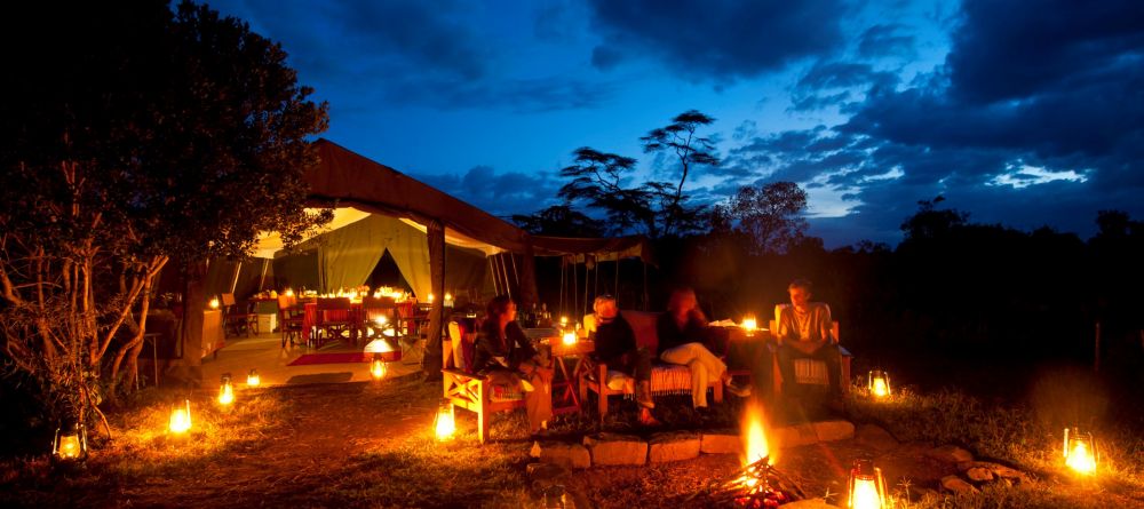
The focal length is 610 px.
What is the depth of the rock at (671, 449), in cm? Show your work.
Edge pixels: (648, 449), (700, 445)
Physical span ≈ 33.8 cm
Span in the image = sqrt((700 - 648)^2 + (449 - 445)^2) = 52 px
Depth = focal length * physical span / span in the image = 610 * 33.8 / 52 = 396.5 cm
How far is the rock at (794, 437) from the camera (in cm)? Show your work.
Edge pixels: (772, 439), (816, 432)
Physical span ≈ 31.1 cm
Span in the image = sqrt((816 - 772)^2 + (439 - 432)^2) = 45 px
Depth = focal length * physical span / span in the image = 610 * 31.1 / 45 = 421.6 cm
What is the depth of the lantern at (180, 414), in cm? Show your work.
Edge pixels: (184, 400), (184, 433)
Physical span ≈ 24.8 cm
Span in the image = 433 - 400 = 33 px
Depth = focal length * physical span / span in the image = 610 * 24.8 / 33 = 458.4 cm
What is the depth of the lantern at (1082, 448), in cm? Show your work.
Edge pixels: (1077, 428), (1077, 473)
Physical span ≈ 26.8 cm
Span in the image = 473 - 428 = 45 px
Depth = focal length * physical span / span in the image = 610 * 26.8 / 45 = 363.3 cm
